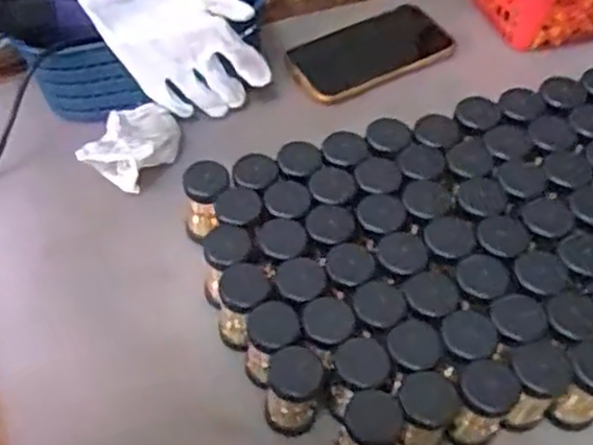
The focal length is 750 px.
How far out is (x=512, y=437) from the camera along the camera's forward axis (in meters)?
0.51

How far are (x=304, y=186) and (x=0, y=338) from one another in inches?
10.12

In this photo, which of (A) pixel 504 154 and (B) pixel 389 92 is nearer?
(A) pixel 504 154

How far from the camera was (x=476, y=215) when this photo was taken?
549 millimetres

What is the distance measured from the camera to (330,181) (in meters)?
0.55

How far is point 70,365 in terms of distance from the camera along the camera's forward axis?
1.767ft

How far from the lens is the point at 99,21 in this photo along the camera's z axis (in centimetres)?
60.2

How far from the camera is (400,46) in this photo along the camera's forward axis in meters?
0.77

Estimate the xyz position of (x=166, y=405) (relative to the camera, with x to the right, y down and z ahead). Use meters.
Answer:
(-0.092, 0.129, 0.518)

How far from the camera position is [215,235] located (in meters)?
0.53

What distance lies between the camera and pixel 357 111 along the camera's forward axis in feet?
2.30

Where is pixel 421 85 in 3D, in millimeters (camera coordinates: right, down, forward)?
(112, -125, 715)

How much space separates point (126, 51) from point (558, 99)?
0.34 metres

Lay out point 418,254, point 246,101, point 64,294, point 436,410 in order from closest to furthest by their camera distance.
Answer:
point 436,410 < point 418,254 < point 64,294 < point 246,101

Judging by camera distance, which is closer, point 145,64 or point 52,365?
point 52,365

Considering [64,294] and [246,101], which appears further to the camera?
[246,101]

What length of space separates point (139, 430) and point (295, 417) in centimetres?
11.0

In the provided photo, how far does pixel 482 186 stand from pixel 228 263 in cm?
19.3

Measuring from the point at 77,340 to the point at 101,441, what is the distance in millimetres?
83

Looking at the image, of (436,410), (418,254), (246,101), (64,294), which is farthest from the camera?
(246,101)

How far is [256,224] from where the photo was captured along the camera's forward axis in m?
0.53

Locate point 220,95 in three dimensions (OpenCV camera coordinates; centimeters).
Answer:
(-6.7, -10.9, 65.0)

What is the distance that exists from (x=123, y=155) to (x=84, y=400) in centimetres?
19.3
